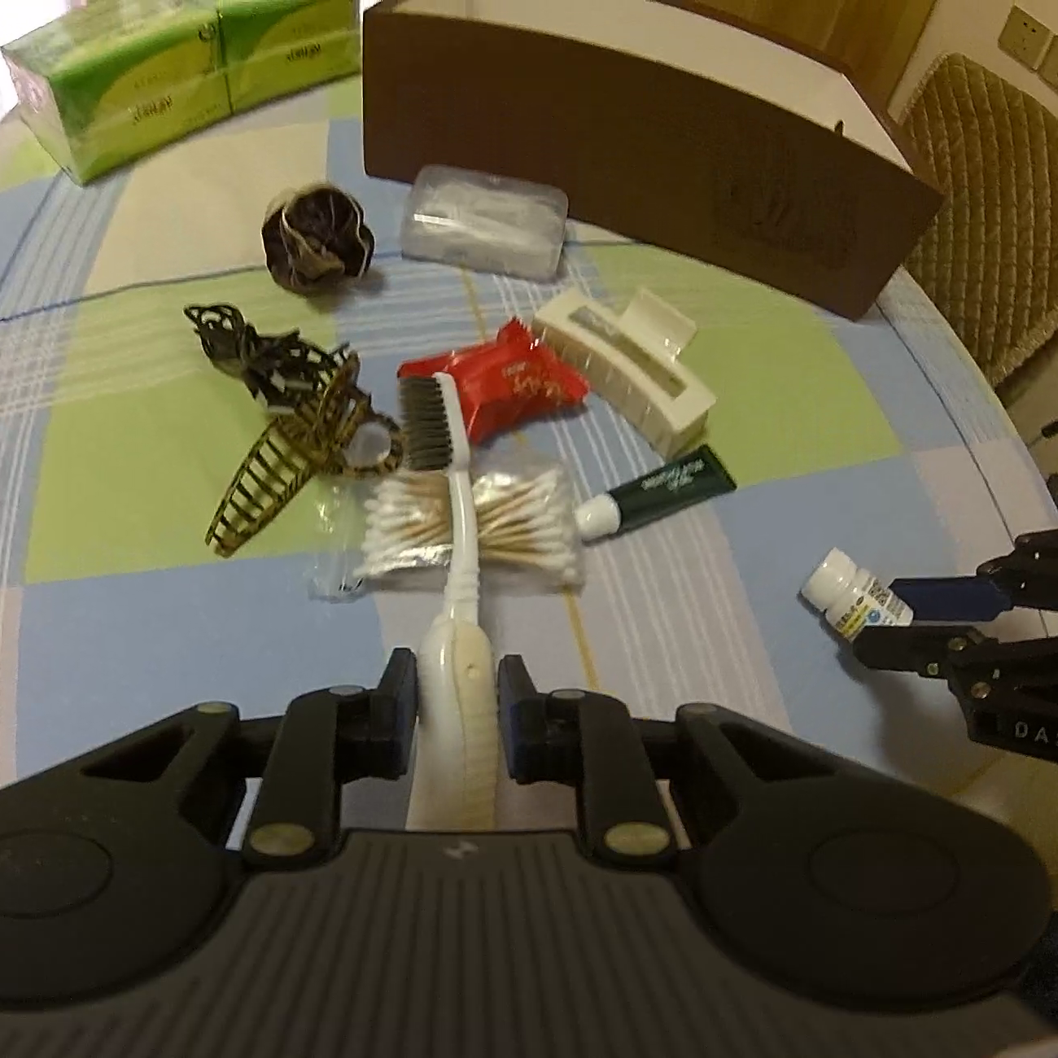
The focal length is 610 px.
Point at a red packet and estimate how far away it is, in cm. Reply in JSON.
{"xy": [515, 378], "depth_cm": 23.6}
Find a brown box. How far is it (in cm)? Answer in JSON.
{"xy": [636, 146], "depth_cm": 27.5}
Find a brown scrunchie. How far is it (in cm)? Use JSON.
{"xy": [315, 237], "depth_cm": 25.7}
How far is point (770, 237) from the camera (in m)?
0.296
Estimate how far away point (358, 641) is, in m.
0.206
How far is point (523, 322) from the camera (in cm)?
28.9
